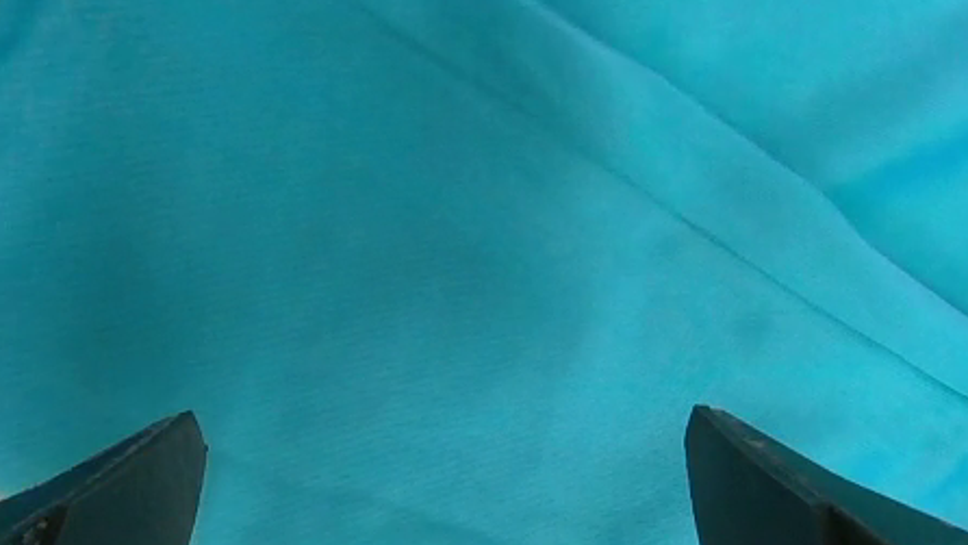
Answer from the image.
Query: State the lateral offset of the fabric at pixel column 430, row 146 with respect to the gripper tips. (Unit: cm)
Result: left by 0.2
Query: Along the gripper's forward direction, how far do the fingertips have left to the fabric at pixel column 430, row 146, in cm? Number only.
Result: 5.2
